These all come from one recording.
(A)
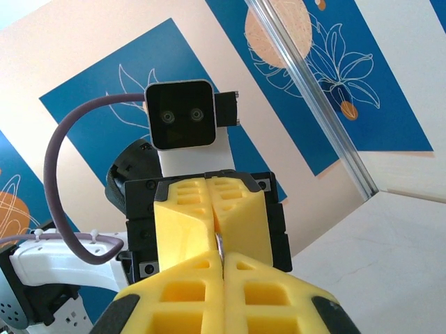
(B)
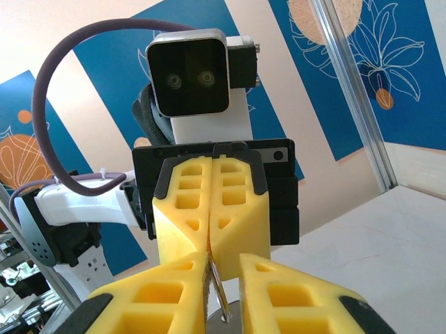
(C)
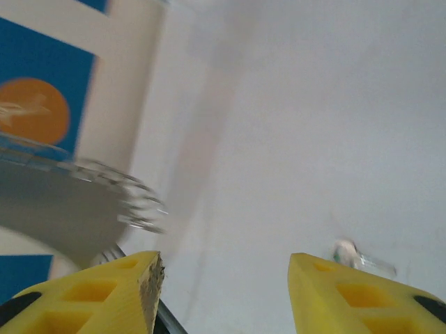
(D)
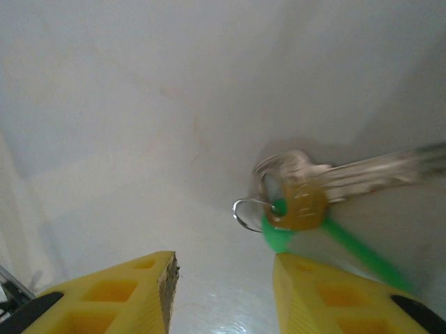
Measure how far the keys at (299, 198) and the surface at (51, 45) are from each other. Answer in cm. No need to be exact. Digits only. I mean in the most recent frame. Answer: 14
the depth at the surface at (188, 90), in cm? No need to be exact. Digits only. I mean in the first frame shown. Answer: 17
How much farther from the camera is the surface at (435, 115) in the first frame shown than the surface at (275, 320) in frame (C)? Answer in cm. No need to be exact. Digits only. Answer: 24
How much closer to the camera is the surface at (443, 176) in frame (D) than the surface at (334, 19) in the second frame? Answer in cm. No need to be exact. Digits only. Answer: 67
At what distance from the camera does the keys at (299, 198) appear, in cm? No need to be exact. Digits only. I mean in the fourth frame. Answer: 9
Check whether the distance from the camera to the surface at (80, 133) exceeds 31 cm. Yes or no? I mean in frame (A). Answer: yes
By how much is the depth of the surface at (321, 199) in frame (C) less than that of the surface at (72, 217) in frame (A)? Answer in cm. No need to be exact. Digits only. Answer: 46
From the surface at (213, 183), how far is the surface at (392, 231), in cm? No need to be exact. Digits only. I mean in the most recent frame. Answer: 6
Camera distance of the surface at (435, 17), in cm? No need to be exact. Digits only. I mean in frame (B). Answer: 49
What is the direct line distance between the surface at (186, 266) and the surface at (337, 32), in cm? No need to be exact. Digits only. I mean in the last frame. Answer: 12
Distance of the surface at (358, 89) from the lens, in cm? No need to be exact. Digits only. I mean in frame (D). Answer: 7
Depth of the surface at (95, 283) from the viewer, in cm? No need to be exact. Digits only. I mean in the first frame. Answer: 31
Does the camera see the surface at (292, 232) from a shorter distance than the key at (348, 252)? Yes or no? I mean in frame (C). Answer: no
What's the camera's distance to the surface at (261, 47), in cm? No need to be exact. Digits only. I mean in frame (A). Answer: 80
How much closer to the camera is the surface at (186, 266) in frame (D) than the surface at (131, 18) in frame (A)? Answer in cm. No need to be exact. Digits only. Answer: 60
